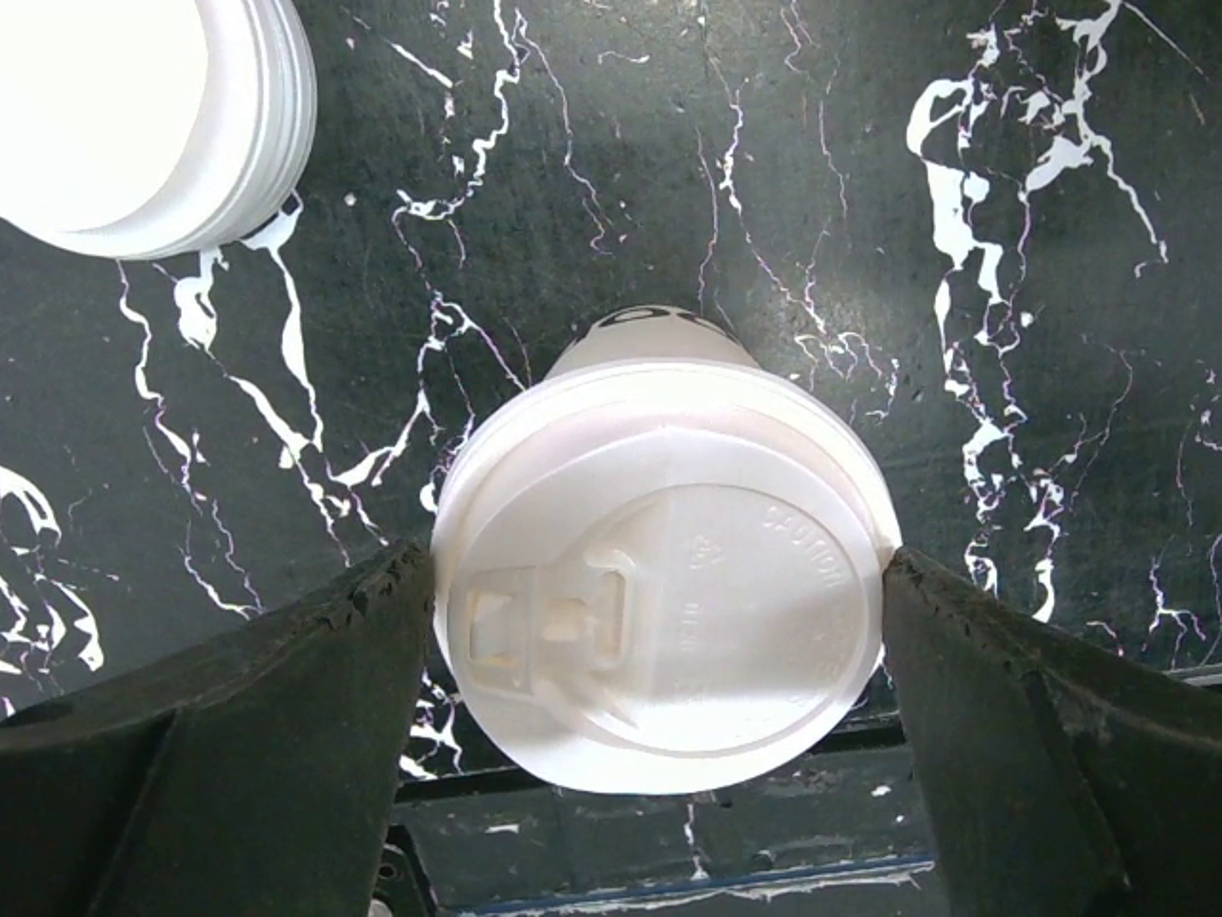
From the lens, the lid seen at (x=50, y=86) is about 18.1 centimeters away.
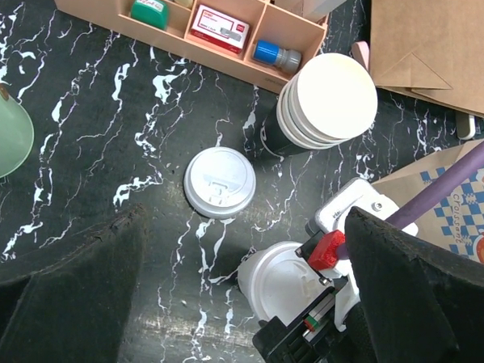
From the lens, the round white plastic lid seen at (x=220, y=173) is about 42.8 centimeters away.
